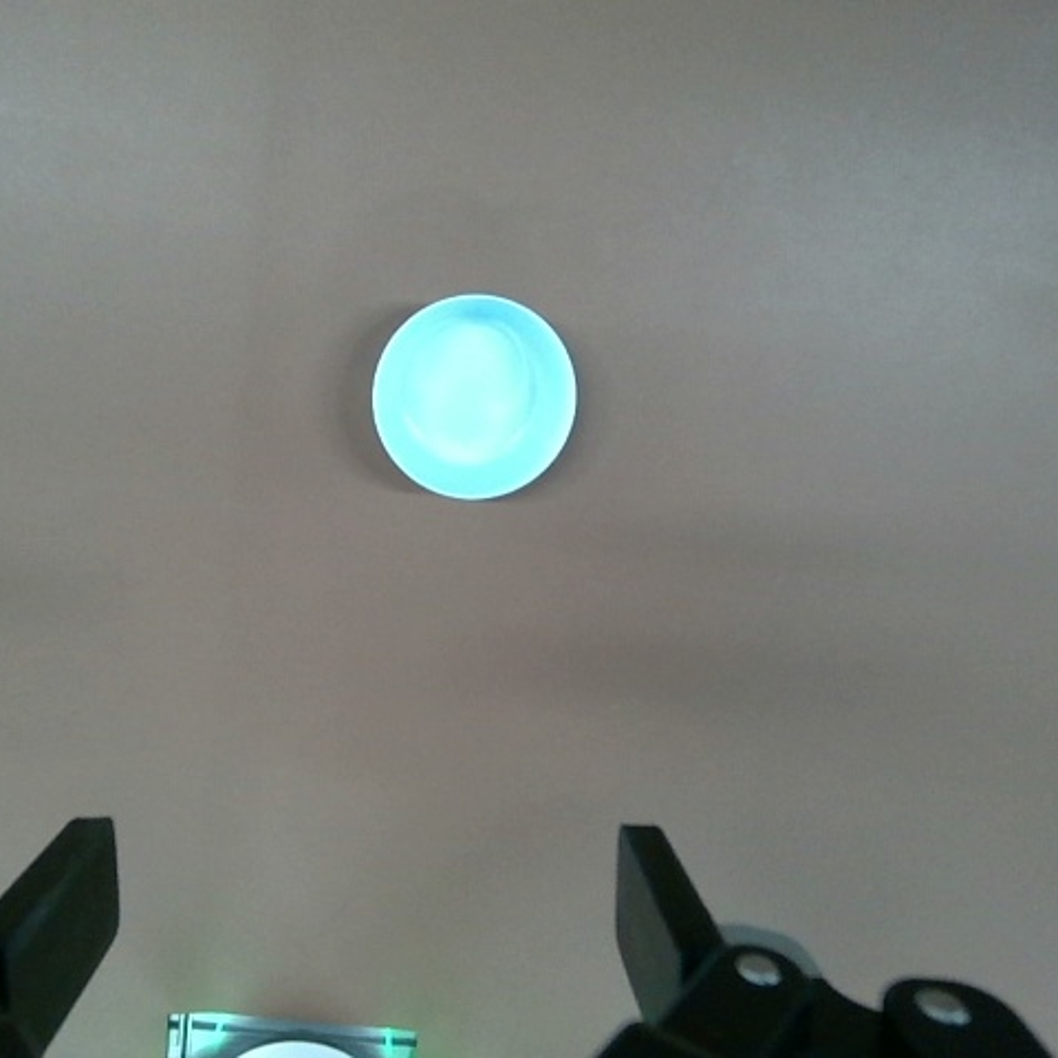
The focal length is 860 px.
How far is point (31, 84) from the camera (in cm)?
48.4
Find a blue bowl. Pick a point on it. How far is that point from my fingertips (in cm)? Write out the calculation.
Where the fingertips would meet: pixel (374, 843), depth: about 16.4 cm
Blue bowl: pixel (477, 384), depth: about 53.4 cm
Ahead = object depth - fingertip depth = 53.4 - 16.4 = 37.0 cm
Right of the fingertips: about 4.0 cm
Down from the fingertips: about -15.2 cm
Distance = sqrt(ahead^2 + right^2 + down^2) = sqrt(37.0^2 + 4.0^2 + (-15.2)^2) = 40.2 cm
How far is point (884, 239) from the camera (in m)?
0.52
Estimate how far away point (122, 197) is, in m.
0.50
